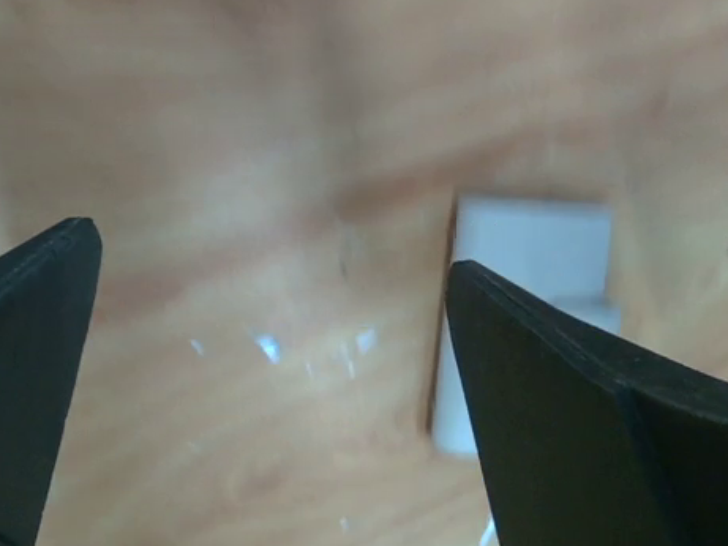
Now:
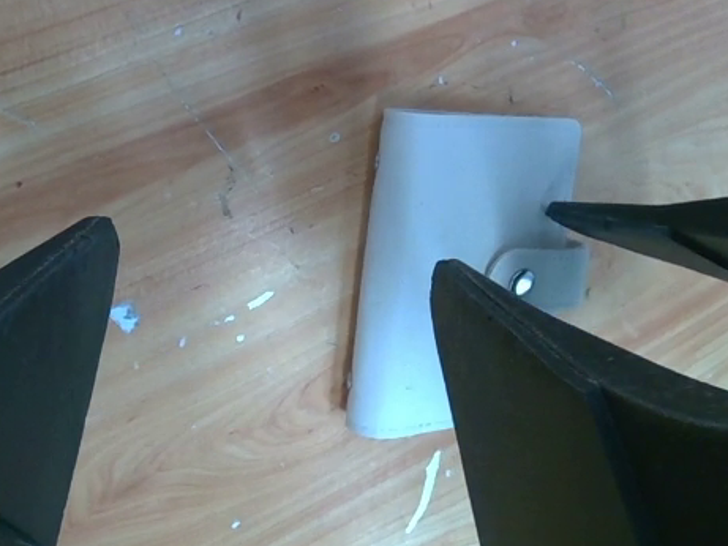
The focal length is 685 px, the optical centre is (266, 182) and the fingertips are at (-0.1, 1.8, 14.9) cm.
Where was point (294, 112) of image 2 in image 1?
[391, 198]
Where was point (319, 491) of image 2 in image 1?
[408, 500]
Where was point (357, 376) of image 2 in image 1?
[439, 402]
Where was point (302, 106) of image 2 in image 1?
[397, 194]
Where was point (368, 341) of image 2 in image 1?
[449, 374]
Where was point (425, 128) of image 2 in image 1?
[490, 212]
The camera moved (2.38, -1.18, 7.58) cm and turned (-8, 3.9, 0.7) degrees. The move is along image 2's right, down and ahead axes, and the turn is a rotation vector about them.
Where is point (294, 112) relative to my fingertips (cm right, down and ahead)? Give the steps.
Match in image 1: (391, 198)
Lens distortion: small
With the camera's turn undone = (391, 198) rotated by (8, -3.9, -0.7) degrees = (344, 101)
Parallax in x = 344 - 294 = 50 px
Pixels from centre = 344 - 266 = 78 px
Depth = (focal length · move right - pixels from centre · move ahead) / parallax = (685 · 2.38 - 78 · 7.58) / 50 = (1630.3 - 591.24) / 50 = 1039.06 / 50 = 20.8 cm
Right of the camera = (x - centre x) · depth / focal length = (294 - 266) · 20.8 / 685 = 0.9 cm
Down from the camera = (y - centre y) · depth / focal length = (112 - 182) · 20.8 / 685 = -2.1 cm
Offset = (right, down, depth) - fingertips = (0.9, -2.1, 20.8) - (-0.1, 1.8, 14.9) = (1.0, -3.9, 5.9) cm
Between the fingers? no
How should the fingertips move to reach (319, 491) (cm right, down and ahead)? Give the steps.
Match in image 1: (408, 500)
Lens distortion: small
With the camera's turn undone = (408, 500) rotated by (8, -3.9, -0.7) degrees = (357, 386)
Parallax in y = 386 - 491 = -105 px
Pixels from centre = 386 - 182 = 204 px
Depth = (focal length · move down - pixels from centre · move ahead) / parallax = (685 · (-1.18) - 204 · 7.58) / (-105) = (-808.3 - 1546.32) / (-105) = -2354.62 / (-105) = 22.4 cm
Right of the camera = (x - centre x) · depth / focal length = (319 - 266) · 22.4 / 685 = 1.7 cm
Down from the camera = (y - centre y) · depth / focal length = (491 - 182) · 22.4 / 685 = 10.1 cm
Offset = (right, down, depth) - fingertips = (1.7, 10.1, 22.4) - (-0.1, 1.8, 14.9) = (1.8, 8.3, 7.5) cm
Between the fingers? no
